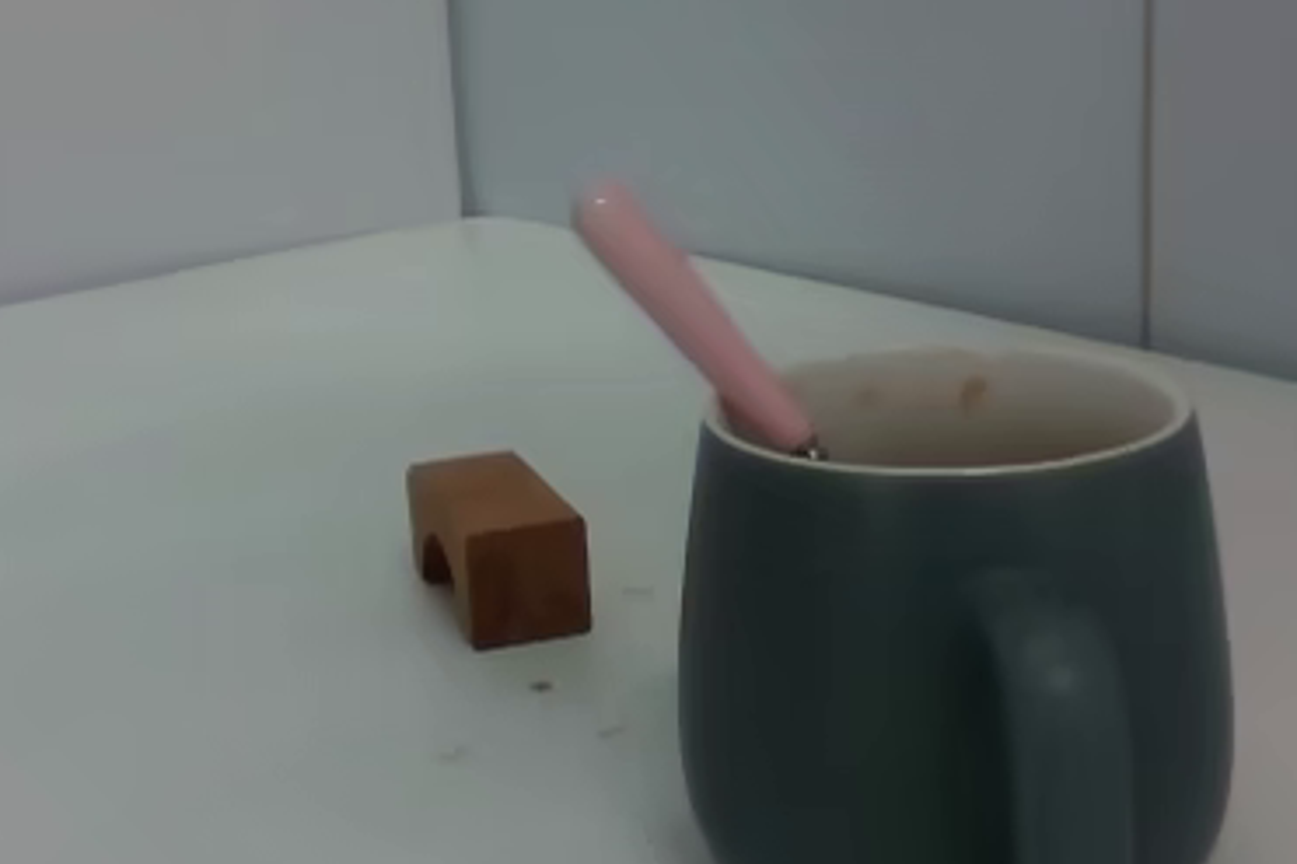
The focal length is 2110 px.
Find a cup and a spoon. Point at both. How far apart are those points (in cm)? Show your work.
Cup: pixel (945, 652), depth ≈ 31.4 cm
Spoon: pixel (683, 313), depth ≈ 36.2 cm
Gap in the image plane ≈ 6.2 cm
Depth gap = 36.2 − 31.4 = 4.8 cm
Distance = √(gap in the image plane² + depth gap²) = √(6.2² + 4.8²) = 7.8 cm
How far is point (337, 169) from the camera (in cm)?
99.6
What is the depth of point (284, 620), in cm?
52.6
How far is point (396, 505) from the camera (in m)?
0.606
